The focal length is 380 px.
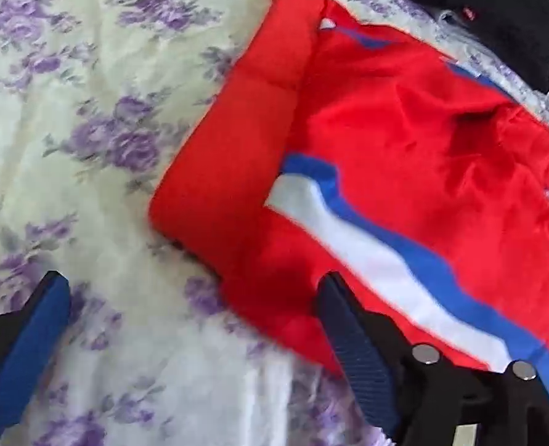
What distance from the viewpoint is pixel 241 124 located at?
0.157 meters

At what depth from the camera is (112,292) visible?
0.382 ft

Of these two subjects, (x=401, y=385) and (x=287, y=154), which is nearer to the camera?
(x=401, y=385)

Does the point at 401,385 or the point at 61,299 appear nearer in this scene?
the point at 401,385

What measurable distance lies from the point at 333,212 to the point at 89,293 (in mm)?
88

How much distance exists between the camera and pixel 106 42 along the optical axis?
168 millimetres

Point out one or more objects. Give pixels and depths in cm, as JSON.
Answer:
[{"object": "red track pants", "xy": [394, 168], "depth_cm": 16.4}]

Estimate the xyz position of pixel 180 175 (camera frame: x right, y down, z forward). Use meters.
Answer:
(-0.035, -0.018, 0.137)

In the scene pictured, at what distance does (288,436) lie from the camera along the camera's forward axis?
5.19 inches

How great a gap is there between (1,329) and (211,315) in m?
0.071

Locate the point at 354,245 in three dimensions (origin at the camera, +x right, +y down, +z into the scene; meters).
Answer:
(0.028, 0.008, 0.130)

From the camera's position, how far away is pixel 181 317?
0.123m

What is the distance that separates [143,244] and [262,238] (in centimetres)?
4.2

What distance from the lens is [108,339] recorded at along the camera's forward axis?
11.0cm

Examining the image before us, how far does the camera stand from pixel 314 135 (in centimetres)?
14.7

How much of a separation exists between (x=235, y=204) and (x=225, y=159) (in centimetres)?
2.0

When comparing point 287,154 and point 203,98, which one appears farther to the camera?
point 203,98

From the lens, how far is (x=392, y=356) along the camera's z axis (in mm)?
81
